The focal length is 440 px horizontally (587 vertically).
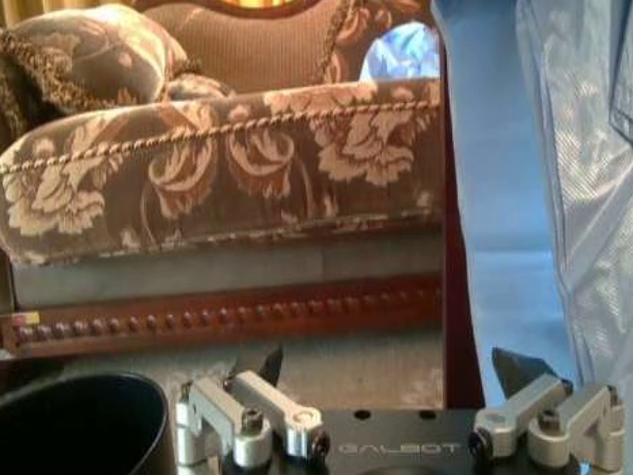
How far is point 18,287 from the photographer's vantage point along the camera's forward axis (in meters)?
1.018

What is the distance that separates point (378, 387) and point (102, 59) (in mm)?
840

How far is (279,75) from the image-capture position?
166.7 cm

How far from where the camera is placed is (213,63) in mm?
1685

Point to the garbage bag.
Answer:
(575, 152)

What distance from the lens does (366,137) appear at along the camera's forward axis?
0.849 metres

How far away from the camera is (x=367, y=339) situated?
3.493 ft

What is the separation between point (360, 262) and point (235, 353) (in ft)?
1.088

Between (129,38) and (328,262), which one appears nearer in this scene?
(328,262)

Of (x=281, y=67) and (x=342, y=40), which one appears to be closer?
(x=342, y=40)

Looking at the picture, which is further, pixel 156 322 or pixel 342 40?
pixel 342 40

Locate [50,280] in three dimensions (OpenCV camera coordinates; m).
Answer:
(-0.561, 0.067, 1.001)

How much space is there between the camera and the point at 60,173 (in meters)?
0.895

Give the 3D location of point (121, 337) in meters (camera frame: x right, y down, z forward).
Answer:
(-0.423, 0.163, 1.019)

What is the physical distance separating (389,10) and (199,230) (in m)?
0.891

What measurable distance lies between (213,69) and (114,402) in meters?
1.298

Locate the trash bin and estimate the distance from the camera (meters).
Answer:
[45, 458], 0.535 meters

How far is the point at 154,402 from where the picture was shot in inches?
20.43

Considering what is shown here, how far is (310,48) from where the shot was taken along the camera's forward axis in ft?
5.489
